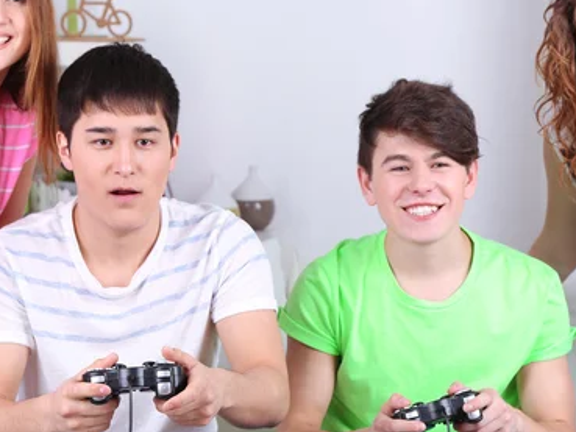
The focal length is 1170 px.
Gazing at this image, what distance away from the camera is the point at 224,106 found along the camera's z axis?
3.37m

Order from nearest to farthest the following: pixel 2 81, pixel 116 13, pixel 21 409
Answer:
pixel 21 409, pixel 2 81, pixel 116 13

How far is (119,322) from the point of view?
1.73m

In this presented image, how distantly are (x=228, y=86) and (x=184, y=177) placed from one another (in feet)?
0.96

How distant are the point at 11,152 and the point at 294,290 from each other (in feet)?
1.88

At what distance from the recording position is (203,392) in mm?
1504

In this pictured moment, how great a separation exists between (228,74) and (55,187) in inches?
25.6

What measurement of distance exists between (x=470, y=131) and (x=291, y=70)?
161cm

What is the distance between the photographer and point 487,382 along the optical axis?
1.78 metres

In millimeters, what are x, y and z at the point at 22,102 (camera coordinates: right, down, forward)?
(-454, -195, 2010)

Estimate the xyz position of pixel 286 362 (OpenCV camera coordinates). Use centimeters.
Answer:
(0, 23, 183)

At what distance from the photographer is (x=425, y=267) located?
5.93ft

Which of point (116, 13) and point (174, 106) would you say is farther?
point (116, 13)

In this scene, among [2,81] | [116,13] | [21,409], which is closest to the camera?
[21,409]

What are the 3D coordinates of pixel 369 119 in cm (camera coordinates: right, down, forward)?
(13, -15, 184)

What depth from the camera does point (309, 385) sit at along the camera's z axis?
1.79m

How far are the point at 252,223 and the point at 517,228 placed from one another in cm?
78

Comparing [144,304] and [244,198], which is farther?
[244,198]

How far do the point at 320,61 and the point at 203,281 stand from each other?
1.69 meters

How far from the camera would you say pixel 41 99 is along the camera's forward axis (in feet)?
6.49

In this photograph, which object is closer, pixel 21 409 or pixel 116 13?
pixel 21 409

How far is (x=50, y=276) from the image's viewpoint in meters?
1.75

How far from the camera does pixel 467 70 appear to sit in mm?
3345
